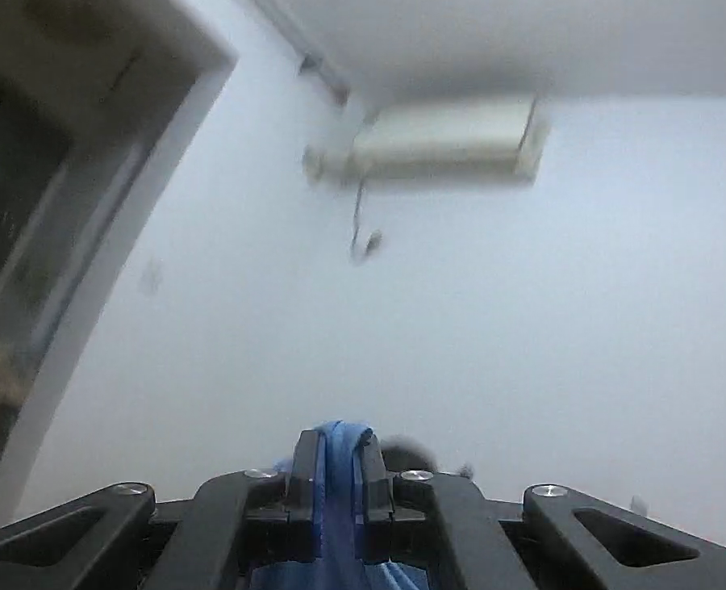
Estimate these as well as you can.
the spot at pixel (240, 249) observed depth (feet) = 7.0
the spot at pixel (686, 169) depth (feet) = 5.3
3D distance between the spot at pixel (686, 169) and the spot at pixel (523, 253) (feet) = 1.9
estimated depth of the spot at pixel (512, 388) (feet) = 5.3
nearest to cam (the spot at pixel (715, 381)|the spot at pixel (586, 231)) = spot at pixel (715, 381)
